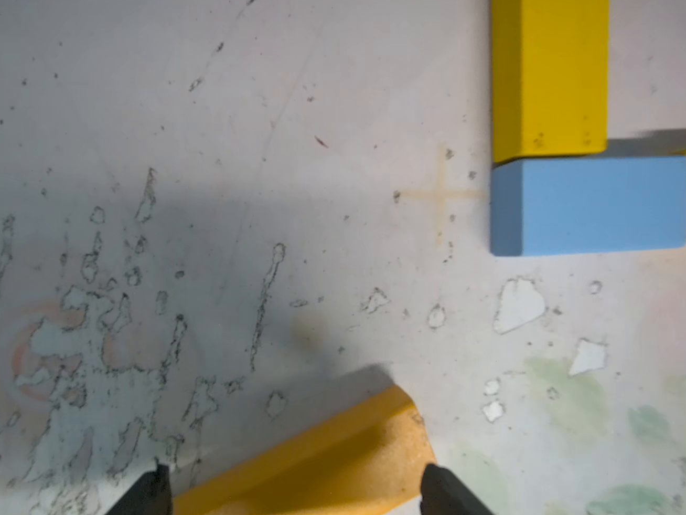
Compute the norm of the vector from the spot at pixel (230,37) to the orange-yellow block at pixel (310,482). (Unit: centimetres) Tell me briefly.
~13.4 cm
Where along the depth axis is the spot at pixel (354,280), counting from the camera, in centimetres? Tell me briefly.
Maybe 12.2 cm.
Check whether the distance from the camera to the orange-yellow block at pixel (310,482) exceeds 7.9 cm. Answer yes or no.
yes
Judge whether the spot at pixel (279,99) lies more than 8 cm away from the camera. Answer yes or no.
yes
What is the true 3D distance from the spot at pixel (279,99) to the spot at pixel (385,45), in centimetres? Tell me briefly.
~3.9 cm
